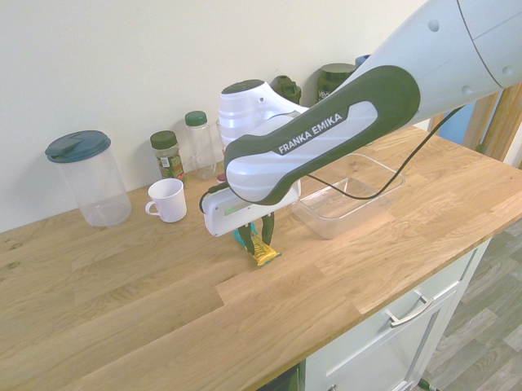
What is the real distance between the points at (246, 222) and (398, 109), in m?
0.384
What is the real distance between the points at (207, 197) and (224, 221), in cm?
5.8
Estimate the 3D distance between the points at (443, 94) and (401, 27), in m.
0.076
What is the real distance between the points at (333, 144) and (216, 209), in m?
0.279
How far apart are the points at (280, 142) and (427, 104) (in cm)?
14.8
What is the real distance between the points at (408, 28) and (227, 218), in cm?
39.6
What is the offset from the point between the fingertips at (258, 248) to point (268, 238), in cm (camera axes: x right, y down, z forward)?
2.1, -2.3, -1.6
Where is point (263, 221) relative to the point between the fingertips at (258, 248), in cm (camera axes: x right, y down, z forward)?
0.9, -6.0, -2.6
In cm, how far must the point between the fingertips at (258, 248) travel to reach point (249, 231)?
7.3
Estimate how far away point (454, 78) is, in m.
0.278
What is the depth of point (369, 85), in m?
0.290
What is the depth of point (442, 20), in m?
0.270
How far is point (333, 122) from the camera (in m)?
0.318
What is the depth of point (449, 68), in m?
0.275
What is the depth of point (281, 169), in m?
0.374
